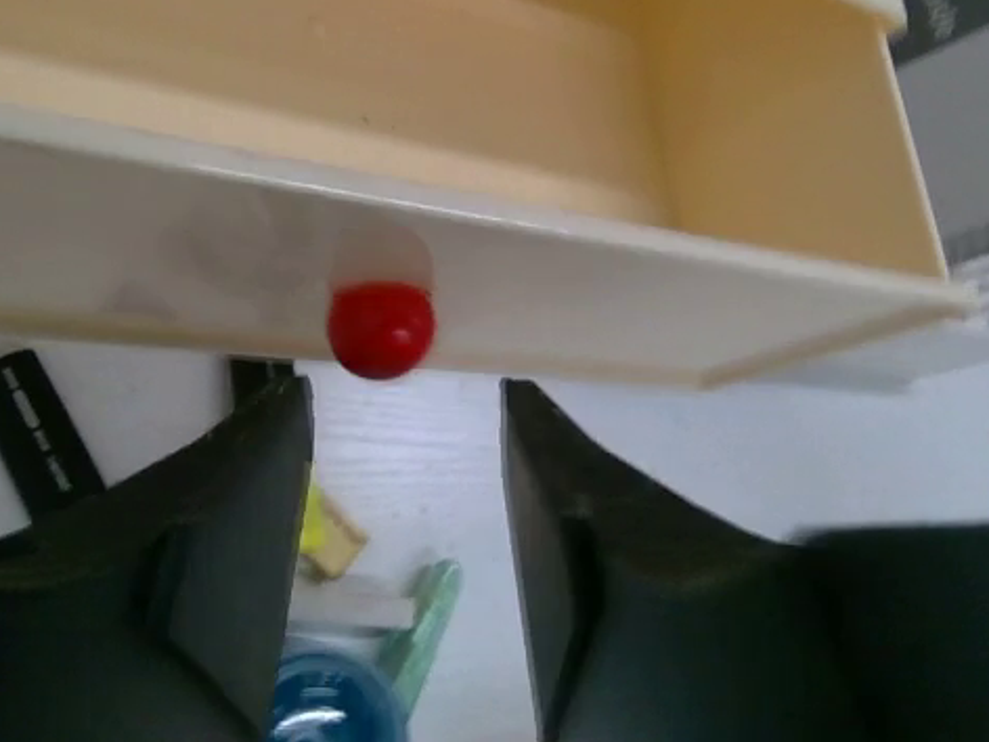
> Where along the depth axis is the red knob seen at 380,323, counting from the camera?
0.136m
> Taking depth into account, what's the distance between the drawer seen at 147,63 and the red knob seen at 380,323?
0.083m
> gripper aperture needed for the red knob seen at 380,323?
0.018m
